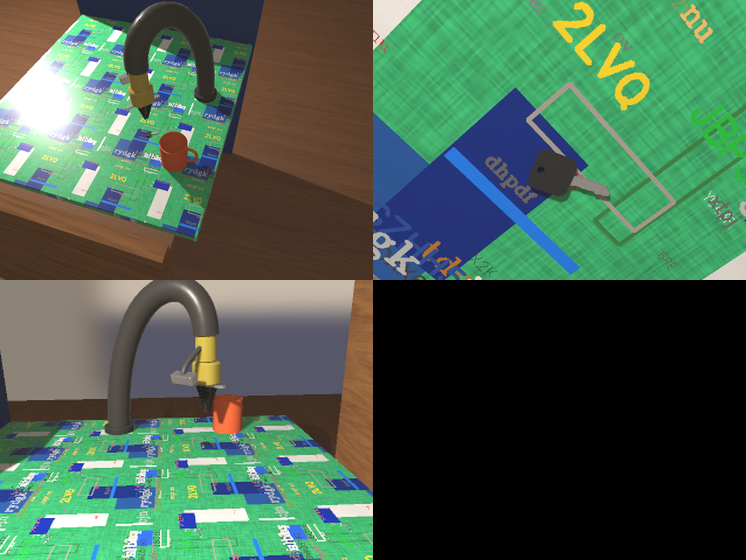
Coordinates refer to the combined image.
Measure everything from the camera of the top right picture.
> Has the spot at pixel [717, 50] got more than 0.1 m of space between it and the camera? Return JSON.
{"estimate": true}
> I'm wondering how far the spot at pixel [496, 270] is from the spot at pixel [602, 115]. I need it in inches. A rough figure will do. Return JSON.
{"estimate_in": 4}
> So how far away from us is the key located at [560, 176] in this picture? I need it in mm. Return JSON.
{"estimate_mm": 199}
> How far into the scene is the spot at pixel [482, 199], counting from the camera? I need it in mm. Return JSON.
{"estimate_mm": 207}
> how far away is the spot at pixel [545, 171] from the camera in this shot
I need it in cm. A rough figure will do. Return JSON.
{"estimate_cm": 20}
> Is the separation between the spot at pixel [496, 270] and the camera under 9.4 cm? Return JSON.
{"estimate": false}
